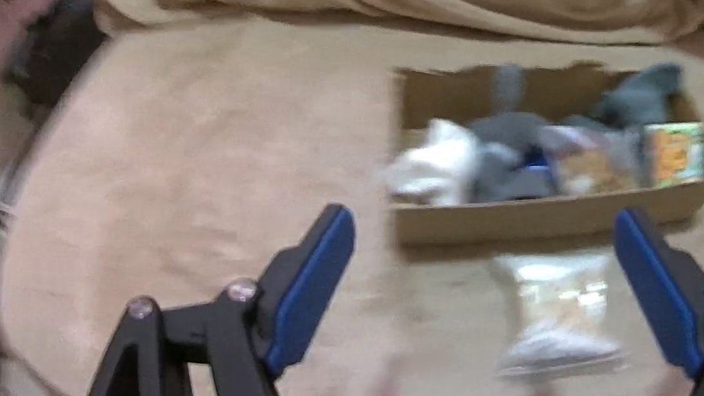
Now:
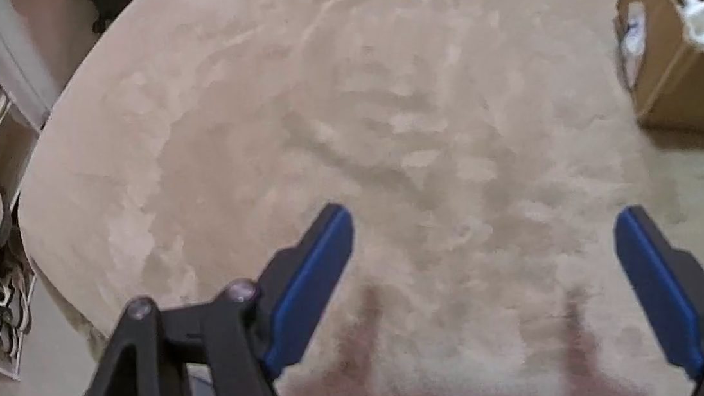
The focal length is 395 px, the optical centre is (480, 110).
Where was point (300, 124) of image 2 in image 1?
[167, 254]
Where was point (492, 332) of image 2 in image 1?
[287, 395]
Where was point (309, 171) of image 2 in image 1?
[176, 289]
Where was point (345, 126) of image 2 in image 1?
[194, 255]
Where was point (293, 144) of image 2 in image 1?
[165, 269]
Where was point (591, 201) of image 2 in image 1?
[347, 308]
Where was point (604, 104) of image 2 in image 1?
[367, 227]
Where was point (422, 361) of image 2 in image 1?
out of view
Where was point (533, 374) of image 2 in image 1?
out of view
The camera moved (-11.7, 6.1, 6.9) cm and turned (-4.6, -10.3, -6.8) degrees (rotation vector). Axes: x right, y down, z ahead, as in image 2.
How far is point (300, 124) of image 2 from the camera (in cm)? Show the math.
Same point in image 1: (167, 254)
Lens distortion: too large to triangulate
Depth by eye ≈ 21.6 cm
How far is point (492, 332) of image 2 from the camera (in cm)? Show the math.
Same point in image 1: (287, 395)
Lens distortion: too large to triangulate
Depth by eye ≈ 15.3 cm
